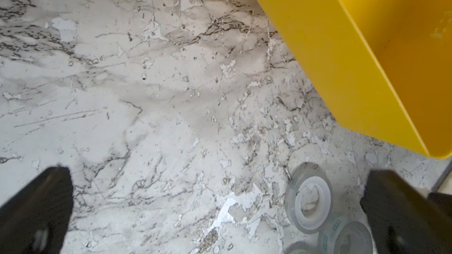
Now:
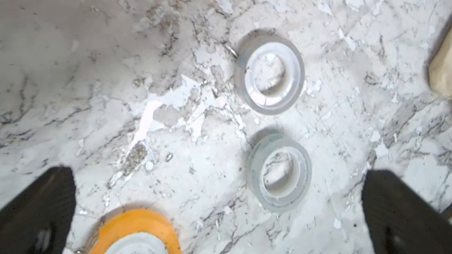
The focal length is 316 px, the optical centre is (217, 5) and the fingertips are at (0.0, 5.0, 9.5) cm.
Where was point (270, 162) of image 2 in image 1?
out of view
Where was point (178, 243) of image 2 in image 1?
out of view
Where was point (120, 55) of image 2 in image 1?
[220, 157]
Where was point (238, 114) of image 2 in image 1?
[281, 226]
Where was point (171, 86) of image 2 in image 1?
[244, 190]
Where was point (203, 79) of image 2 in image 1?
[265, 190]
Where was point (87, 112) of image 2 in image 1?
[189, 194]
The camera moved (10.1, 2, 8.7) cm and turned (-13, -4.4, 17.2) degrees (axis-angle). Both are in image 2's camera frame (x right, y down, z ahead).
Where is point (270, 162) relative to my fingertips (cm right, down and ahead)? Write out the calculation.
In image 1: out of view, so can't triangulate
Depth ≈ 20.8 cm
Right of the camera ≈ 3.5 cm
Down from the camera ≈ 9.7 cm
Offset = (right, down, depth) - fingertips = (3.5, 9.7, 20.8) - (0.0, 5.0, 9.5) = (3.5, 4.7, 11.3) cm
Between the fingers? no
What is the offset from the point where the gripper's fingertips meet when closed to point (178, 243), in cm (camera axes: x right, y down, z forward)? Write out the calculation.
In image 1: out of view, so can't triangulate
Depth ≈ 18.1 cm
Right of the camera ≈ -2.3 cm
Down from the camera ≈ 12.8 cm
Offset = (right, down, depth) - fingertips = (-2.3, 12.8, 18.1) - (0.0, 5.0, 9.5) = (-2.3, 7.8, 8.6) cm
Between the fingers? no
